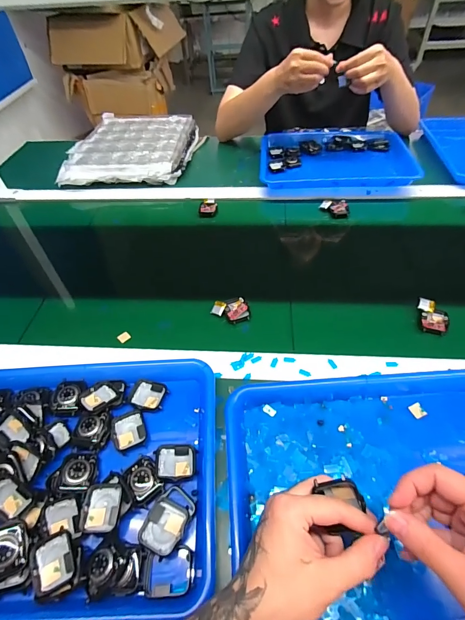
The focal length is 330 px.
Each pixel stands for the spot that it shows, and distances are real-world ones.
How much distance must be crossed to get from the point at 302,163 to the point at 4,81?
4.925 feet

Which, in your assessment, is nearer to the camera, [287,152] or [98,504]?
[98,504]

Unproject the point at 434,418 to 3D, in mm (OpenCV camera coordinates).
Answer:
(235, 126, 384)

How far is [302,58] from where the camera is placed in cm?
63.3

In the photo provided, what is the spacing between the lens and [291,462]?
35.9 centimetres

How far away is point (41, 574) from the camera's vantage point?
300 millimetres

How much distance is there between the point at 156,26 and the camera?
151.9cm

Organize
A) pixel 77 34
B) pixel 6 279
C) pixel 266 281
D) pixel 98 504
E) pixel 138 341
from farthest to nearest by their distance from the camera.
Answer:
pixel 77 34 > pixel 266 281 > pixel 6 279 > pixel 138 341 > pixel 98 504

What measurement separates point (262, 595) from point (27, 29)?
2.271 metres

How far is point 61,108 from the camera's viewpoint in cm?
186.9

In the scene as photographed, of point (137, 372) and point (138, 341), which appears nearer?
point (137, 372)

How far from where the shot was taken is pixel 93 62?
62.55 inches

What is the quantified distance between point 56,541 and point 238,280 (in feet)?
2.857

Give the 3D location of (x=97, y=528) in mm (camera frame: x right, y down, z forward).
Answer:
(-132, 214, 323)

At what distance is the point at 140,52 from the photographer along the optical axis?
5.112ft

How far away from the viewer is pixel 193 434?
38.4cm

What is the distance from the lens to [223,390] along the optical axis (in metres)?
0.424

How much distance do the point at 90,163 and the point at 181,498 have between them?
0.716 meters

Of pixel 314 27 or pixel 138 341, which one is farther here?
pixel 314 27

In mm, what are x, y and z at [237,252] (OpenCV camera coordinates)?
(17, -189, 1080)

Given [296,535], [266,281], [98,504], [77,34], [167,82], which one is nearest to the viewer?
[296,535]

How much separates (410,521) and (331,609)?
0.123 m

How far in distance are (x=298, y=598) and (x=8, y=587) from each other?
0.263m
